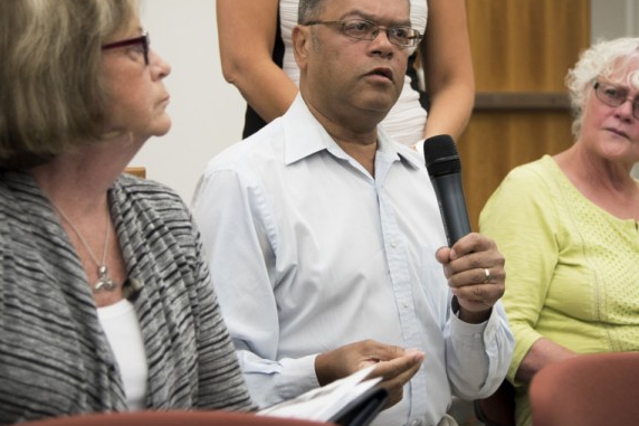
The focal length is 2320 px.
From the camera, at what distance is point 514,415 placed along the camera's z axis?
17.0 feet

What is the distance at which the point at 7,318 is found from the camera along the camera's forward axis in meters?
2.85

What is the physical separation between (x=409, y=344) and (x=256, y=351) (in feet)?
1.12

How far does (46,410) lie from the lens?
2.89 metres

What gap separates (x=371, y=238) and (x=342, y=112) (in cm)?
26

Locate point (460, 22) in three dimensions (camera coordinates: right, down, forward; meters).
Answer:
(0.33, -0.44, 5.40)

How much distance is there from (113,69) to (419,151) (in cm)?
178

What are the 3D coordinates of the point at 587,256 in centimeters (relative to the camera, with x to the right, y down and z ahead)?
(62, 10, 534)

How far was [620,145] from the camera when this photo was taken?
18.6 feet

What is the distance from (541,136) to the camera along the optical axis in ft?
31.7

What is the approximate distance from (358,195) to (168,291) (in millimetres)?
1170

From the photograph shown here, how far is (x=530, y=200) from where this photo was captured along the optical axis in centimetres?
534

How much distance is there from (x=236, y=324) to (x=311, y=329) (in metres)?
0.19

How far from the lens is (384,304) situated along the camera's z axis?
14.0ft

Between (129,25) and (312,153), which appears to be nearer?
(129,25)

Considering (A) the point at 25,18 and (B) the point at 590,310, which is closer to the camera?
(A) the point at 25,18

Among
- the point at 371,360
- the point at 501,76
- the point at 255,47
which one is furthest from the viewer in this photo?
the point at 501,76

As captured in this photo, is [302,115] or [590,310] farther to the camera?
[590,310]

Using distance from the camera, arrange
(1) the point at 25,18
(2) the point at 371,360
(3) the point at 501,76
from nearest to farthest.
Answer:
1. (1) the point at 25,18
2. (2) the point at 371,360
3. (3) the point at 501,76

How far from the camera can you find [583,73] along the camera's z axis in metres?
5.97

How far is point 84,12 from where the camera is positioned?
121 inches

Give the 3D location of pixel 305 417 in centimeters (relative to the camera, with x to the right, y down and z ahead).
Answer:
(-2, 25, 287)

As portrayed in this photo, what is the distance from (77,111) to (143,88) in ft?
0.64
